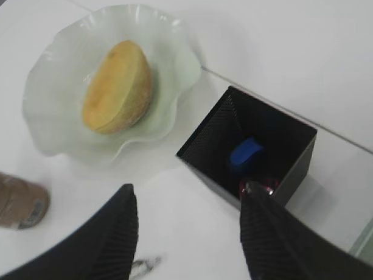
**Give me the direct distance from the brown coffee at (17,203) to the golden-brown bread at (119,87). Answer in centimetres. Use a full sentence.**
Going straight from the brown coffee at (17,203) to the golden-brown bread at (119,87) covers 16.0 centimetres.

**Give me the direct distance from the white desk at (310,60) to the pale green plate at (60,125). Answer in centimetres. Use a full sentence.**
Going straight from the white desk at (310,60) to the pale green plate at (60,125) covers 30.7 centimetres.

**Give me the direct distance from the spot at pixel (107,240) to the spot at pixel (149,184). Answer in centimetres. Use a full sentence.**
Going straight from the spot at pixel (107,240) to the spot at pixel (149,184) covers 25.6 centimetres.

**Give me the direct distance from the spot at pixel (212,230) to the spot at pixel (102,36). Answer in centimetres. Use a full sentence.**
Going straight from the spot at pixel (212,230) to the spot at pixel (102,36) covers 28.7 centimetres.

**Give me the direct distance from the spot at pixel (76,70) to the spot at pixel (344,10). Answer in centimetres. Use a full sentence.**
Going straight from the spot at pixel (76,70) to the spot at pixel (344,10) covers 35.0 centimetres.

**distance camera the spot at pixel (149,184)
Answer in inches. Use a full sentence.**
The range from the camera to the spot at pixel (149,184) is 13.2 inches.

